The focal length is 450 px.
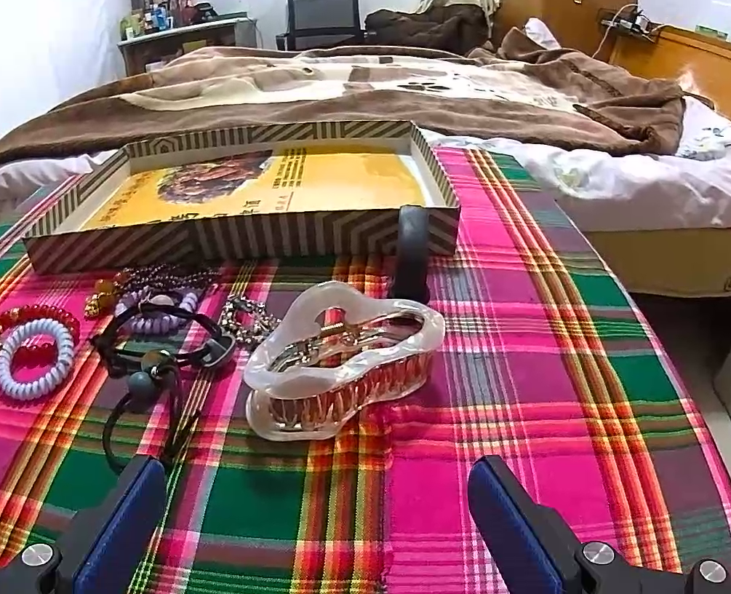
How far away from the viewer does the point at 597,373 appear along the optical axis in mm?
212

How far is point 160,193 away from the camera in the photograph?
388 mm

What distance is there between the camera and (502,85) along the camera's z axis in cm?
125.2

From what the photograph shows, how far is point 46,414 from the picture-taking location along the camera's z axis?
0.179 meters

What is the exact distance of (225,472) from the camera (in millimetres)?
163

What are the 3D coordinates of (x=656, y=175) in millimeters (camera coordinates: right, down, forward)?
(535, -234, 673)

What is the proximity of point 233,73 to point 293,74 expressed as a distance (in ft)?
0.760

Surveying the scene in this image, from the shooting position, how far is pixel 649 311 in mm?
1074

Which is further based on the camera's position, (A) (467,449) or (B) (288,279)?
(B) (288,279)

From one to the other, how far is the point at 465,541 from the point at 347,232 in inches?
7.74

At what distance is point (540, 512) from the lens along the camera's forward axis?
84 millimetres

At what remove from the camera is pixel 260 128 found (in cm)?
45.6

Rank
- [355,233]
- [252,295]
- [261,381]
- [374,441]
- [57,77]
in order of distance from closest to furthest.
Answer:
[261,381] → [374,441] → [252,295] → [355,233] → [57,77]

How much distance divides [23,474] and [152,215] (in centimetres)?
25.2

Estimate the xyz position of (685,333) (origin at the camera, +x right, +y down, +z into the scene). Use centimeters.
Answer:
(90.2, 7.1, 101.8)

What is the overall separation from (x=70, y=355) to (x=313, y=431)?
0.471 ft

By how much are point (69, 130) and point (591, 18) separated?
2.173 metres

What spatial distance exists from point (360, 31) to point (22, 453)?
9.174 feet

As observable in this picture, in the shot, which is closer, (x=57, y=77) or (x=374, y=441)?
(x=374, y=441)

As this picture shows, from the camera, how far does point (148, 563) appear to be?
12.7 cm

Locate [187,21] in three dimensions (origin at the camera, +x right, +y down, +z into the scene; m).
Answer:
(-1.024, -1.741, 2.231)

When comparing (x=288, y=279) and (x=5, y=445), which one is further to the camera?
(x=288, y=279)

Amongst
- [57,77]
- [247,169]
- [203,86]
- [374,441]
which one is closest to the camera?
[374,441]
